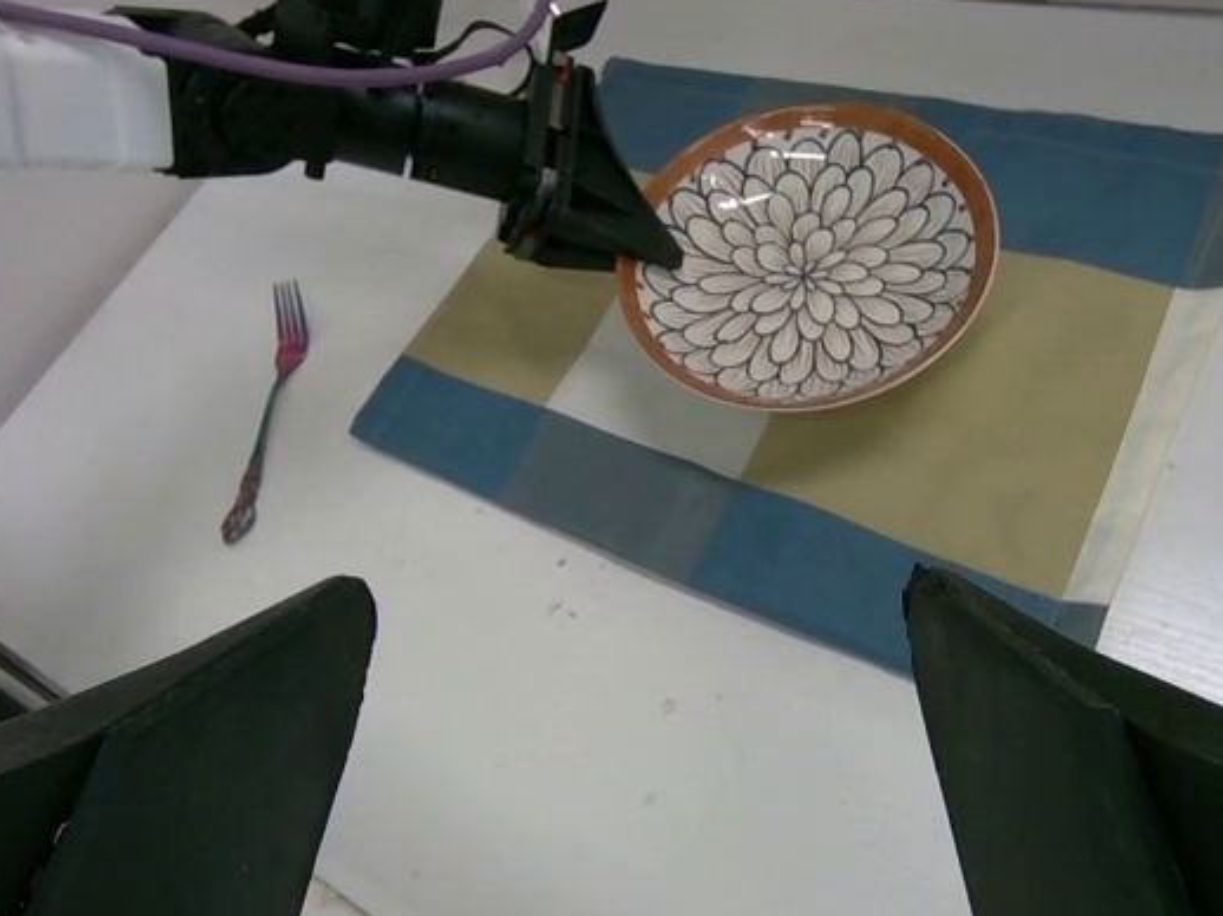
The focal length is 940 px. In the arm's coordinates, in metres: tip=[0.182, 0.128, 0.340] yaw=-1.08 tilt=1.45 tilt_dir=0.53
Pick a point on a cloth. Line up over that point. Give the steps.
Cloth: pixel (1009, 466)
Spot straight below the gripper: (870, 889)
Error right in the picture: about 0.095 m
Error up in the picture: about 0.195 m
Picture right, in the arm's axes = (cos(yaw), sin(yaw)) = (cos(-1.08), sin(-1.08)) = (0.471, -0.882)
Picture up, in the arm's axes = (-sin(yaw), cos(yaw)) = (0.882, 0.471)
Move = error right * picture right + error up * picture up = 0.095 * (0.471, -0.882) + 0.195 * (0.882, 0.471) = (0.217, 0.008) m
Goal = tip + move = (0.182, 0.128) + (0.217, 0.008) = (0.399, 0.136) m
Distance to move = sqrt(0.217^2 + 0.008^2) = 0.217 m
Lined up already (within 0.02 m)? 0.217 >= 0.02, so no
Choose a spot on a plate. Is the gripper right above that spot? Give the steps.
Plate: pixel (836, 227)
Spot straight below the gripper: (870, 889)
Error right in the picture: about 0.029 m (measured parallel to the ground, though from here the point appears left of the landing spot)
Error up in the picture: about 0.343 m
Picture right, in the arm's axes = (cos(yaw), sin(yaw)) = (cos(-1.08), sin(-1.08)) = (0.471, -0.882)
Picture up, in the arm's axes = (-sin(yaw), cos(yaw)) = (0.882, 0.471)
Move = error right * picture right + error up * picture up = 0.029 * (0.471, -0.882) + 0.343 * (0.882, 0.471) = (0.316, 0.136) m
Goal = tip + move = (0.182, 0.128) + (0.316, 0.136) = (0.498, 0.264) m
Distance to move = sqrt(0.316^2 + 0.136^2) = 0.344 m
Lined up (within 0.02 m)? 0.344 >= 0.02, so no
